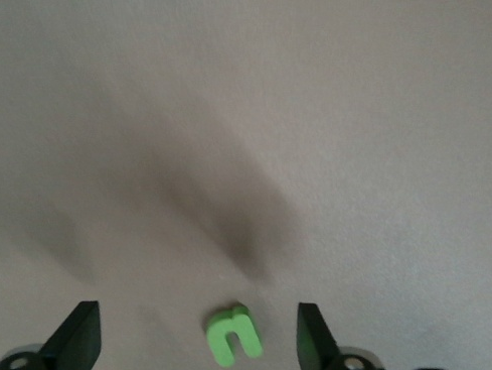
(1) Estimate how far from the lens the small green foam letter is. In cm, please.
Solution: 17.8 cm
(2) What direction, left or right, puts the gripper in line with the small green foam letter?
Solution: right
